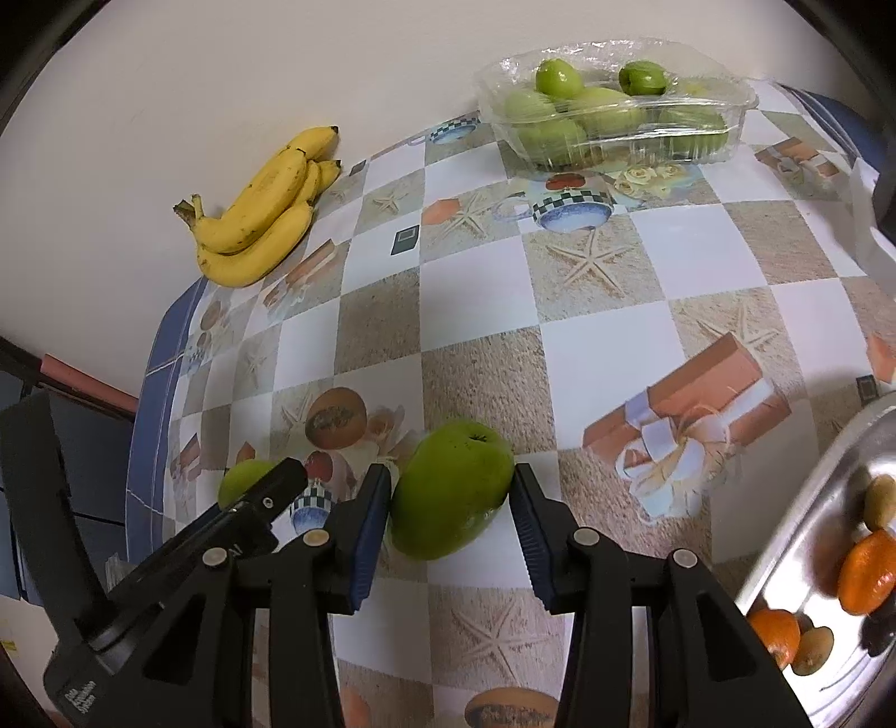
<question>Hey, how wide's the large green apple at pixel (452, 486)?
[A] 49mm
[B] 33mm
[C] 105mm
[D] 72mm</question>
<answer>B</answer>
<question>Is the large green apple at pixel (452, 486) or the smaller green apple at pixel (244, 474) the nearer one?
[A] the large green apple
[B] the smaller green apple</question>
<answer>A</answer>
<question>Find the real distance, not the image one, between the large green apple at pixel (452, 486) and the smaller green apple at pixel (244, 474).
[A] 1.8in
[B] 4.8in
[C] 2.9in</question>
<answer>B</answer>
